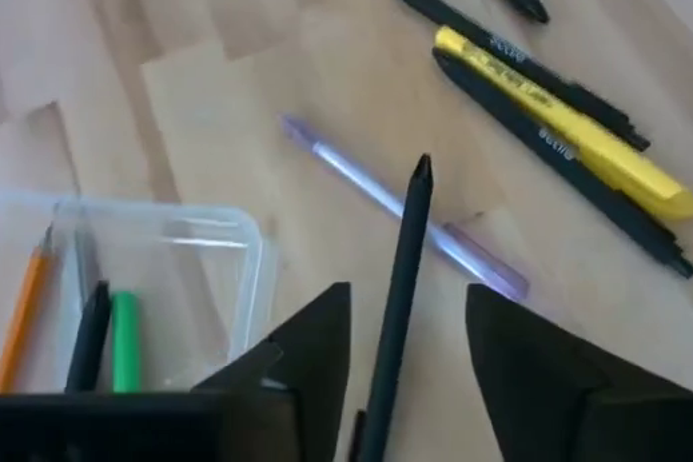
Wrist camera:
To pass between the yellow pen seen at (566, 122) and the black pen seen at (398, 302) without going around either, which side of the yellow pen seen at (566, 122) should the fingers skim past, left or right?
left
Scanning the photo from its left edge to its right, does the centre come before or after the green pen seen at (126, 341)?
after
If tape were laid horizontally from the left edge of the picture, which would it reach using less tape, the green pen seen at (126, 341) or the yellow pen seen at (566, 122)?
the green pen
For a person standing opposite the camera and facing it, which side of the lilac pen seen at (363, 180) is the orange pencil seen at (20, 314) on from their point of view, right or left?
right
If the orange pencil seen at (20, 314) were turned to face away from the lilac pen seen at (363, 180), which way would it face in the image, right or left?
left
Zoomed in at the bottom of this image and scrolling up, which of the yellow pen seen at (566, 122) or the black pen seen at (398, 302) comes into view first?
the black pen
